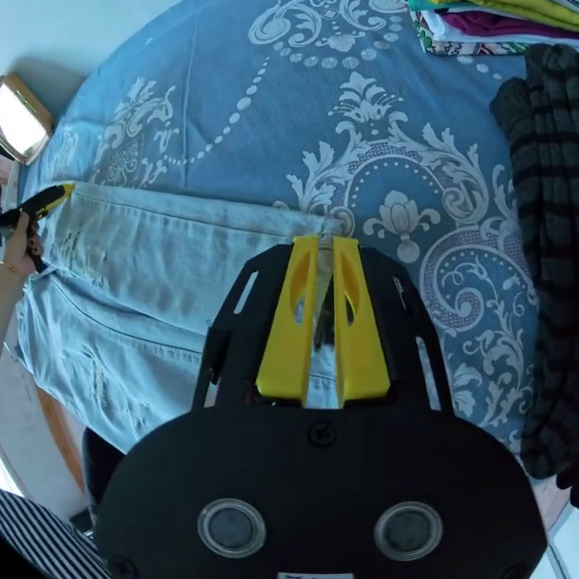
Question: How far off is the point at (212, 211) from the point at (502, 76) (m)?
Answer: About 0.388 metres, straight-line.

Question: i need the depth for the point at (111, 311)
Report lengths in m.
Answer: The camera is 0.354 metres from the point at (111, 311).

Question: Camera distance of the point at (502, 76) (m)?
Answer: Depth: 0.133 metres.

